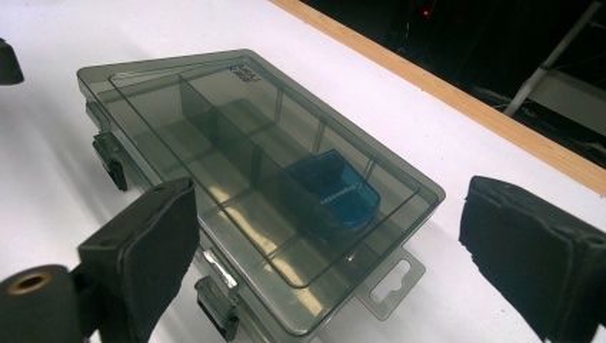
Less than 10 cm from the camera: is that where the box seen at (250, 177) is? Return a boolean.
false
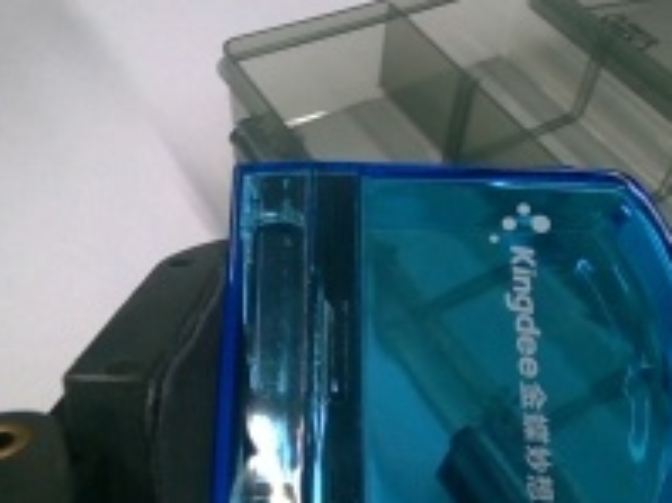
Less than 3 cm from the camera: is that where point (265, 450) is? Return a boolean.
false
